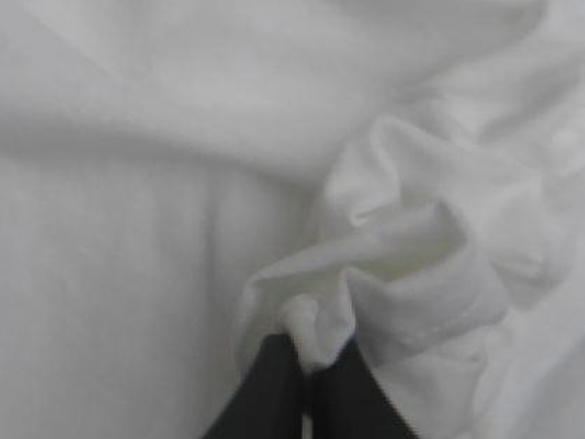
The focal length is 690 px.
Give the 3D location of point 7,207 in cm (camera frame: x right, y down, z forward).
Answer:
(-6.7, -0.3, 16.5)

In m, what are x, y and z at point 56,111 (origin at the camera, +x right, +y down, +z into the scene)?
(-0.053, -0.024, 0.158)

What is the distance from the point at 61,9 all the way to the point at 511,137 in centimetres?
10.0

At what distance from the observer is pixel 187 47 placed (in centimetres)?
15.3

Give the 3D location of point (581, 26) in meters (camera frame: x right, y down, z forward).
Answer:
(0.062, -0.041, 0.148)

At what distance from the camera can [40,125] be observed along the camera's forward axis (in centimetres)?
15.9

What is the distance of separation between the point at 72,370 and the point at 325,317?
0.266 feet

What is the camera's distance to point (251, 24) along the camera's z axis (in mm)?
150

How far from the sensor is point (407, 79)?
148 millimetres

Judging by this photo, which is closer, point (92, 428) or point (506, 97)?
point (506, 97)

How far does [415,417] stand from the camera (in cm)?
13.2

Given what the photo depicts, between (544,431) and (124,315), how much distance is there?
0.331 feet

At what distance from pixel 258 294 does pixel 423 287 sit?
36mm

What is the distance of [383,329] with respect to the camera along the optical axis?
0.12m

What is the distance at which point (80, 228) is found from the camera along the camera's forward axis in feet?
0.54

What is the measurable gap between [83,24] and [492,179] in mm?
94

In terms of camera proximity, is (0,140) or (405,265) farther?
(0,140)

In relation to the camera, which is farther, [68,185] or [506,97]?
[68,185]

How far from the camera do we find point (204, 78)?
154mm

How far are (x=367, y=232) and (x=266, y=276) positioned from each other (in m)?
0.02

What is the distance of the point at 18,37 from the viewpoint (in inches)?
6.14
